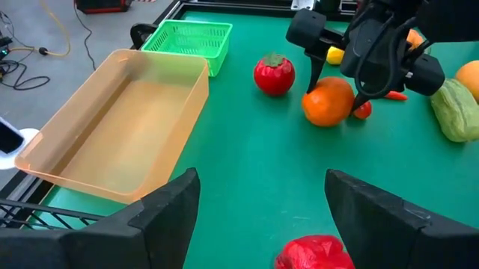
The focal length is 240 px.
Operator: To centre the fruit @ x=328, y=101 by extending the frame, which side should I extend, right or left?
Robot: right
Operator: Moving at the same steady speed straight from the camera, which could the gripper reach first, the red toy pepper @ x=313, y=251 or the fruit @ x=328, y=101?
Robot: the red toy pepper
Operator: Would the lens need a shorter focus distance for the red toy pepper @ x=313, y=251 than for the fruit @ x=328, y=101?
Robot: yes
